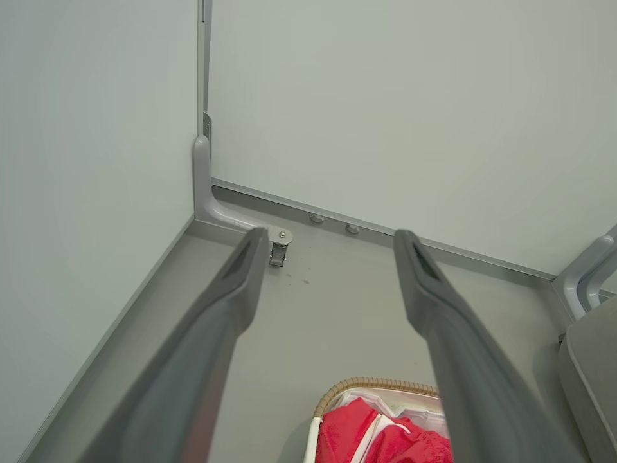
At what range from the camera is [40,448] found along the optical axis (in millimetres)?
401

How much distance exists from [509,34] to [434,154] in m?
0.23

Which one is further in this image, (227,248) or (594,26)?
(227,248)

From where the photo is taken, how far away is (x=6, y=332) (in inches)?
10.74

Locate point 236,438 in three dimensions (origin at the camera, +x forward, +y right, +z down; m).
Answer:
(0.462, -0.103, 0.300)

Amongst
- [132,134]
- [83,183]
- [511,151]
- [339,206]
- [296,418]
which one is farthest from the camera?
[339,206]

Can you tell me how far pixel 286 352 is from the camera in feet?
1.87

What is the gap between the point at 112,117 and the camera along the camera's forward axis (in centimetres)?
32.3

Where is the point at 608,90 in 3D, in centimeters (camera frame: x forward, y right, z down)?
(49.7, 52.8, -24.7)

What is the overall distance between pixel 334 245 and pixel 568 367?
53.5cm

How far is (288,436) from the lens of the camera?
47.7cm

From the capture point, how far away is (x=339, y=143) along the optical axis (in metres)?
0.64

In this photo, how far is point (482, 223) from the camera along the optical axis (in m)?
0.72

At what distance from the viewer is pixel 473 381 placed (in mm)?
61

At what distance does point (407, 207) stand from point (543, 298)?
0.49m

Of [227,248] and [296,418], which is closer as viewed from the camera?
[296,418]

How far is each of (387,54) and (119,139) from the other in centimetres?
43.5

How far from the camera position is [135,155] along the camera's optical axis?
15.31 inches

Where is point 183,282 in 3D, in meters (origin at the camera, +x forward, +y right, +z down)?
(0.625, -0.242, 0.099)

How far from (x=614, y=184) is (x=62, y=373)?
0.99 m

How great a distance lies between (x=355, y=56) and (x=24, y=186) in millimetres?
497

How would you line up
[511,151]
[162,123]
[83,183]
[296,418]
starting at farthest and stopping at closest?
[511,151]
[296,418]
[162,123]
[83,183]

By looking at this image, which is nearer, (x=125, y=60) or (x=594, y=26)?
(x=125, y=60)
